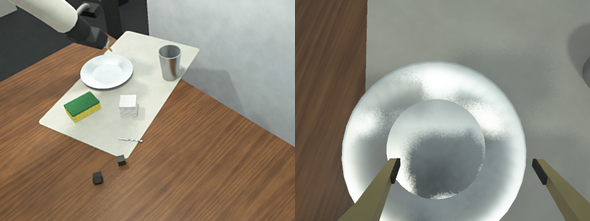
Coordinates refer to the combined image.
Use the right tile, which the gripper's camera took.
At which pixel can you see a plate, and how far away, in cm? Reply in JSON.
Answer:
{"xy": [437, 147], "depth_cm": 22.7}

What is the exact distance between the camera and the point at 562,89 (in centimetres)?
25.3

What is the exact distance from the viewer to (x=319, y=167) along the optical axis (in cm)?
22.2

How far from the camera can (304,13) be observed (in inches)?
9.95

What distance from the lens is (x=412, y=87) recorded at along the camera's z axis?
0.231 meters

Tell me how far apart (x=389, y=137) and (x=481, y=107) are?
0.336ft

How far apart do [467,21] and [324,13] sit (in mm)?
170

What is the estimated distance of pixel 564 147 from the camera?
240 mm

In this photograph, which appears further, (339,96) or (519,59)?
(519,59)

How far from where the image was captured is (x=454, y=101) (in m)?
0.237

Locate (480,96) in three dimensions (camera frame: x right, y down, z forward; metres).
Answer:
(0.041, -0.016, 0.233)

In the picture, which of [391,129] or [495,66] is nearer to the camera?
[391,129]

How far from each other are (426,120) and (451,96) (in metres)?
0.038

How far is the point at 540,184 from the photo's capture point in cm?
23.0

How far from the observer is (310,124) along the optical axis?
230 millimetres

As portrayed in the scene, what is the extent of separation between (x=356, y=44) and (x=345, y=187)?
0.513 ft

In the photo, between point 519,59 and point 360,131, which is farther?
point 519,59

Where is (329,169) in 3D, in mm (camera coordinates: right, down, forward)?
(-114, 60, 222)
